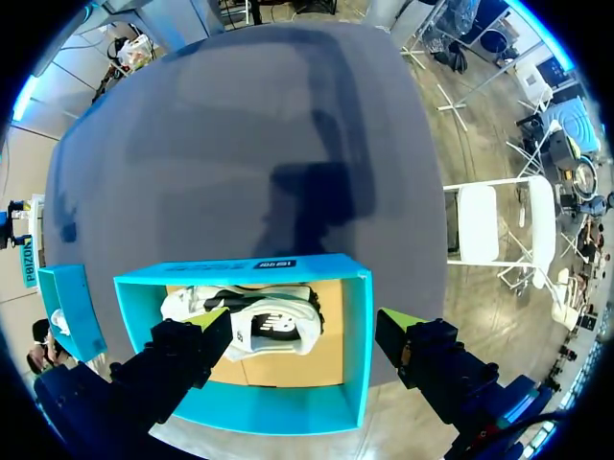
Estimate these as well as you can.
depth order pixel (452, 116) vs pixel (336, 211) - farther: pixel (452, 116)
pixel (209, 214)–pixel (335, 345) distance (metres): 0.346
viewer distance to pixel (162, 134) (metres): 0.335
